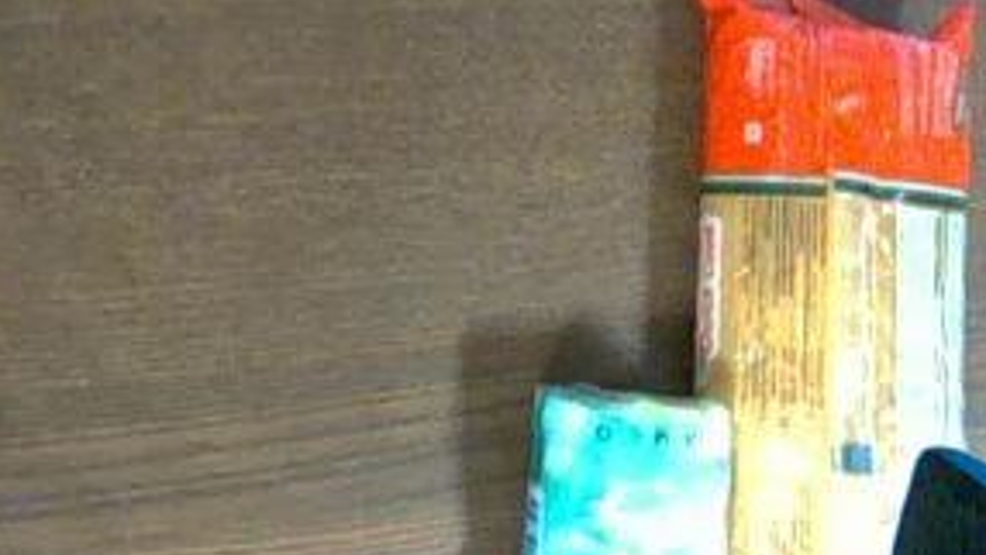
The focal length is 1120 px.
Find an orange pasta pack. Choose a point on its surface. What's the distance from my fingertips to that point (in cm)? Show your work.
Where the fingertips would meet: at (345, 519), depth ≈ 9.5 cm
Orange pasta pack: at (839, 125), depth ≈ 33.2 cm
Forward = object depth - fingertip depth = 33.2 - 9.5 = 23.7 cm
Right of the fingertips ≈ 14.4 cm
Down from the fingertips ≈ -3.3 cm
Total distance = sqrt(forward^2 + right^2 + down^2) = sqrt(23.7^2 + 14.4^2 + (-3.3)^2) = 27.9 cm
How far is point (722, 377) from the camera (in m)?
0.332
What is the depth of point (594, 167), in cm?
35.4
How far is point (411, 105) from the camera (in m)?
0.346
